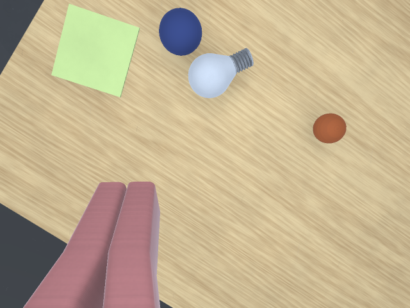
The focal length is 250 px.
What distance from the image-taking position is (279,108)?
371mm

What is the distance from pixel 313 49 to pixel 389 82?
127 mm

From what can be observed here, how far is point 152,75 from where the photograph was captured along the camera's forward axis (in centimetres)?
36.1

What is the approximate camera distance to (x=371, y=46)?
1.194ft

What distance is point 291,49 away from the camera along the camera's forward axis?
1.187 feet

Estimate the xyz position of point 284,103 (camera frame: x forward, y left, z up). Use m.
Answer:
(0.370, -0.119, 0.075)

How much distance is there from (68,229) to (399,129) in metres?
0.53

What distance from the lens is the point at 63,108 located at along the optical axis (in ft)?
1.19

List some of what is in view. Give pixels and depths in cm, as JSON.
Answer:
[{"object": "ball", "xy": [180, 31], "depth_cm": 30.3}, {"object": "tile", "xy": [95, 51], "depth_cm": 35.3}, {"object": "bulb", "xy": [216, 72], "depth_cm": 30.8}]

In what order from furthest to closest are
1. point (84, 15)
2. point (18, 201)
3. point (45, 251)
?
point (45, 251), point (18, 201), point (84, 15)

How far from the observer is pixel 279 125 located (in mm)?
374

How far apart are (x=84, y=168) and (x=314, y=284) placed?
1.343ft

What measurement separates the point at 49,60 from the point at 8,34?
1.08 m

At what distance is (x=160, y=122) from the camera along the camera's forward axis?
1.212 ft

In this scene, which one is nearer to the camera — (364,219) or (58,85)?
(58,85)

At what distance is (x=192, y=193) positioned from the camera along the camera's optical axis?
383 mm

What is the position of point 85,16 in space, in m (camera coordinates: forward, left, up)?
(0.347, 0.167, 0.192)

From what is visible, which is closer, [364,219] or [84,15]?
[84,15]
